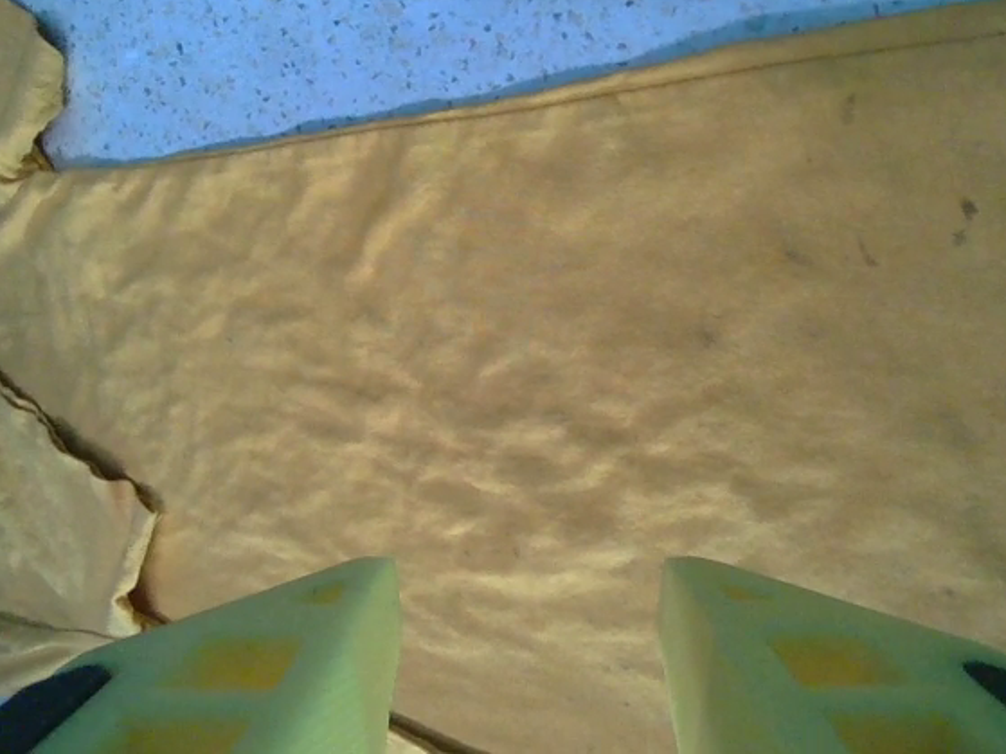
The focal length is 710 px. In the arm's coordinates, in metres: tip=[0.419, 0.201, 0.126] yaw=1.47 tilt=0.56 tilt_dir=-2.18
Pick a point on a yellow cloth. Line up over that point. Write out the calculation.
Yellow cloth: at (744, 305)
Spot straight below the gripper: (724, 383)
Offset right in the picture ≈ 0.005 m
Offset up in the picture ≈ 0.022 m
Picture right, in the arm's axes = (cos(yaw), sin(yaw)) = (cos(1.47), sin(1.47)) = (0.101, 0.995)
Picture up, in the arm's axes = (-sin(yaw), cos(yaw)) = (-0.995, 0.101)
Move = offset right × picture right + offset up × picture up = 0.005 × (0.101, 0.995) + 0.022 × (-0.995, 0.101) = (-0.021, 0.007) m
New position = tip + move = (0.419, 0.201) + (-0.021, 0.007) = (0.398, 0.208) m
Length of the move = √((-0.021)² + 0.007²) = 0.022 m
Already lined up (within 0.02 m)? 0.022 ≥ 0.02, so no
